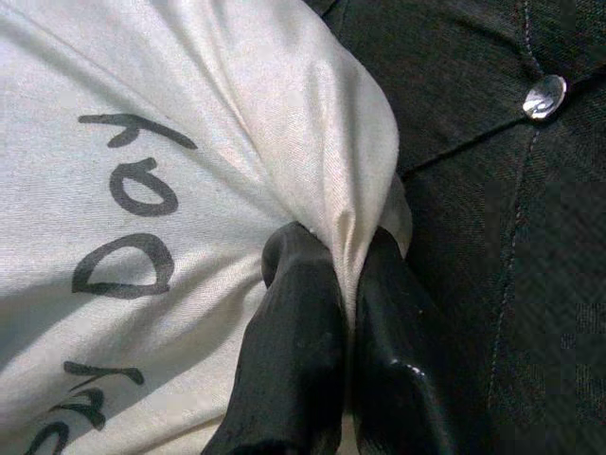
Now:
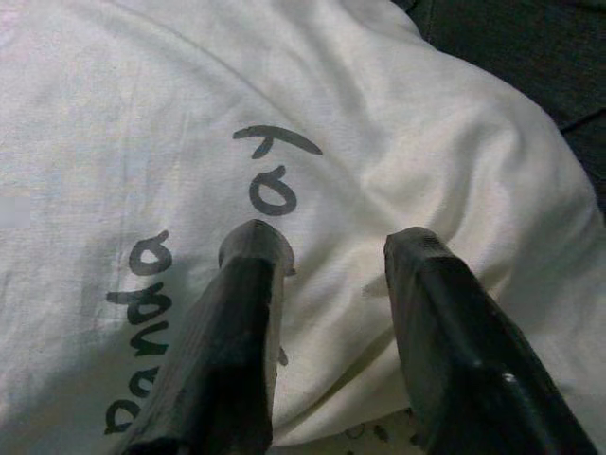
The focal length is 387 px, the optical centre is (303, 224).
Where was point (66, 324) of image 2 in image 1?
out of view
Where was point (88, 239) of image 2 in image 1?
out of view
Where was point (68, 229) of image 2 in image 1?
out of view
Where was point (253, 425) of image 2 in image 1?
on the gripper
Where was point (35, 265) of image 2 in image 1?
out of view
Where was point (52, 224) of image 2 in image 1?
out of view
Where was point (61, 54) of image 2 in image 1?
out of view
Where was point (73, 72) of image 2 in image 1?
out of view
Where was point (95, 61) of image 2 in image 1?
out of view
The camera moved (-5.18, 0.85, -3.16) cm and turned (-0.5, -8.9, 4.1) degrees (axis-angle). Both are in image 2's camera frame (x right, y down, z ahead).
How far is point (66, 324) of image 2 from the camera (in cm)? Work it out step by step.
Same point in image 1: out of view, so can't triangulate
Estimated depth ≈ 11.8 cm
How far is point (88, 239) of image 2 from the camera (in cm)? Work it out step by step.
Same point in image 1: out of view, so can't triangulate
Estimated depth ≈ 12.3 cm
